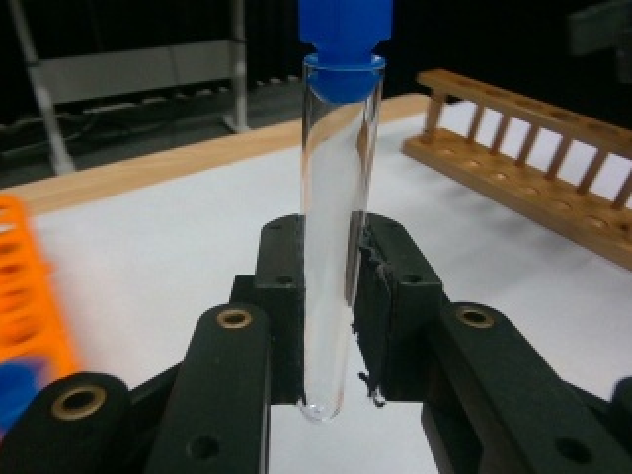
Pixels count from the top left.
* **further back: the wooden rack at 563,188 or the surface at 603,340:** the wooden rack at 563,188
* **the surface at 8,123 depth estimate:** 176.1 centimetres
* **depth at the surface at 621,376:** 26.3 centimetres
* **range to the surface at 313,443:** 21.1 centimetres
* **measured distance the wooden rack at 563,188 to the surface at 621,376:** 20.1 centimetres
